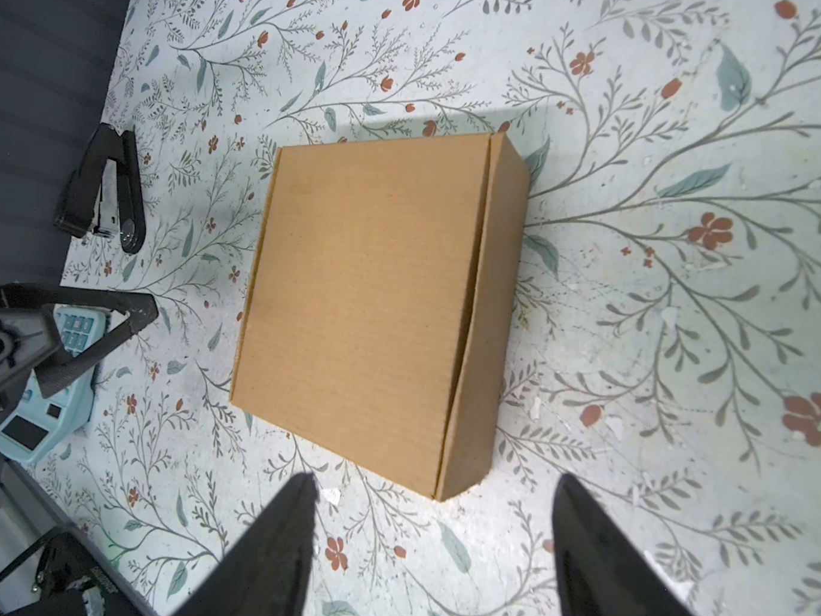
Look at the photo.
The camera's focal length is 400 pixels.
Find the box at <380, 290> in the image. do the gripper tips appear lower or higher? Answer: lower
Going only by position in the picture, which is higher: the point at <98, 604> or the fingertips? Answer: the fingertips
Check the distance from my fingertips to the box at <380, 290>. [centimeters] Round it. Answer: 11 cm
